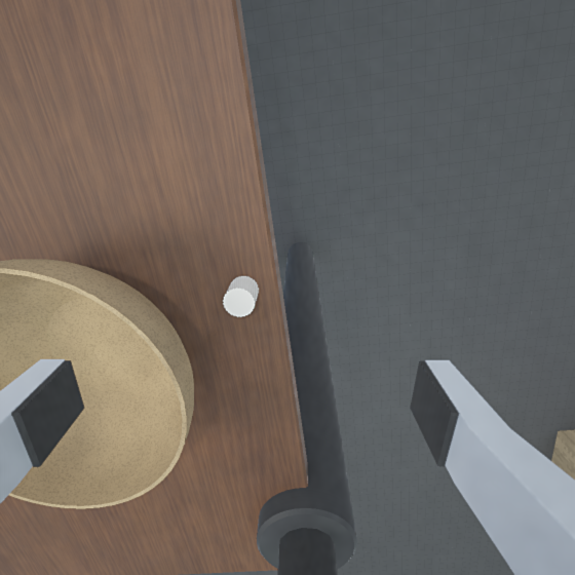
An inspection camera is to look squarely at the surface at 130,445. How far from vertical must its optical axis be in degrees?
55
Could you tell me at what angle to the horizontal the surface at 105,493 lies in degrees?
88
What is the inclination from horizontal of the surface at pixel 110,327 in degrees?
0
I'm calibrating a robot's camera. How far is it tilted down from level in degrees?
69
